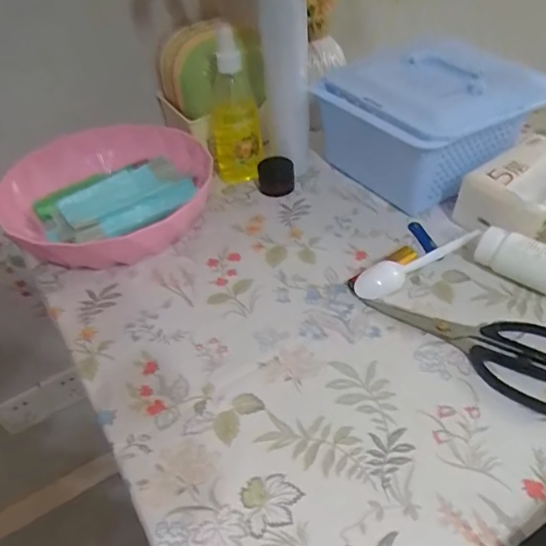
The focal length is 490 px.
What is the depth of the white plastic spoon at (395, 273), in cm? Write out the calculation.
Opposite edges: (356, 295), (479, 229)
Physical size across the line of sight ≈ 14.0 cm
Size in the image = √((479 − 356)² + (295 − 229)²) = 140 px
Depth = focal length × physical size ÷ size in the image = 490 × 14.0 ÷ 140 = 49.0 cm
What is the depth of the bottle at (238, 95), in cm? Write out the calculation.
Opposite edges: (221, 25), (241, 182)
Physical size across the line of sight ≈ 18.5 cm
Size in the image = √((241 − 221)² + (182 − 25)²) = 158 px
Depth = focal length × physical size ÷ size in the image = 490 × 18.5 ÷ 158 = 57.4 cm
